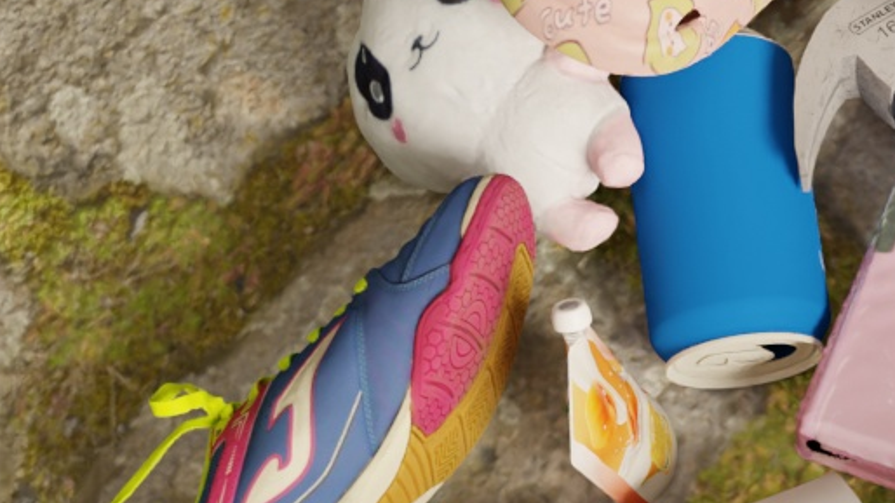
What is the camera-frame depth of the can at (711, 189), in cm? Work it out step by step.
Opposite edges: (702, 59), (748, 387)
Real span across the line of sight ~ 14.6 cm
Apparent span = sqrt((748 - 702)**2 + (387 - 59)**2) = 331 px
Focal length ~ 1600 px
Distance = focal length * real span / apparent span = 1600 * 14.6 / 331 = 70.6 cm
